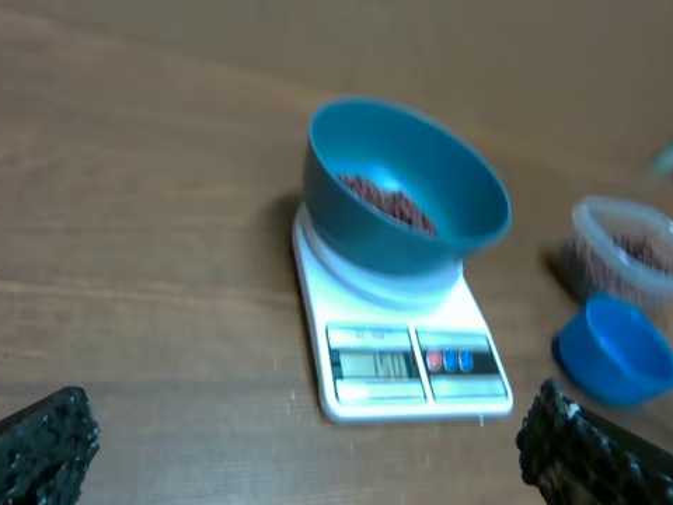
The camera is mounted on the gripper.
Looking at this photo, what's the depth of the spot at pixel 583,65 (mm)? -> Roughly 719 millimetres from the viewpoint.
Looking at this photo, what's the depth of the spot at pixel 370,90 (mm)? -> Roughly 668 millimetres from the viewpoint.
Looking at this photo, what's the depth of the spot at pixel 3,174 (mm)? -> Roughly 325 millimetres from the viewpoint.
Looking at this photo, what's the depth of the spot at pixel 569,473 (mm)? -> Roughly 86 millimetres from the viewpoint.
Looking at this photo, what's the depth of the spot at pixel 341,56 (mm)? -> Roughly 621 millimetres from the viewpoint.
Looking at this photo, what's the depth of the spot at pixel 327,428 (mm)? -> Roughly 287 millimetres from the viewpoint.
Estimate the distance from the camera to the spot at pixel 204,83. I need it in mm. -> The camera is 523 millimetres from the spot at pixel 204,83.
